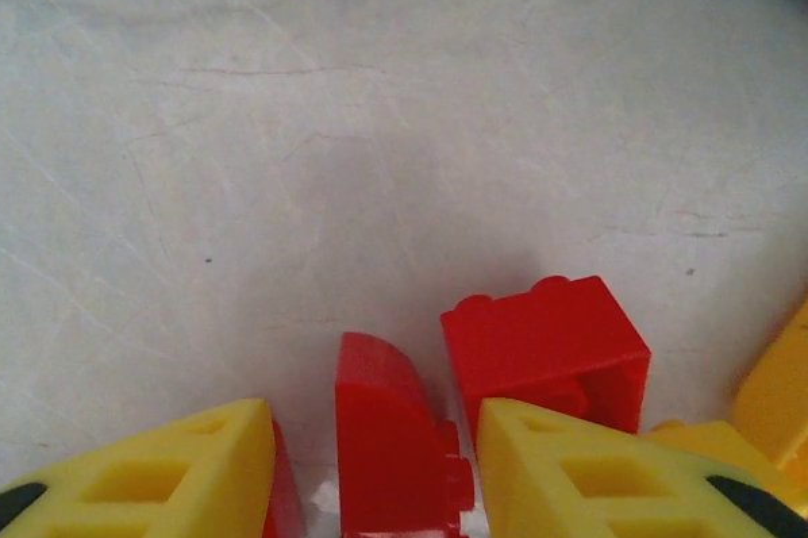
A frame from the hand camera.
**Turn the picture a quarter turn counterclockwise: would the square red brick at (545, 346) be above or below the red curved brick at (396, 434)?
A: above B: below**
A

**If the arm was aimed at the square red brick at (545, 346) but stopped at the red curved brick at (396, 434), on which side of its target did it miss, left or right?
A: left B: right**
A

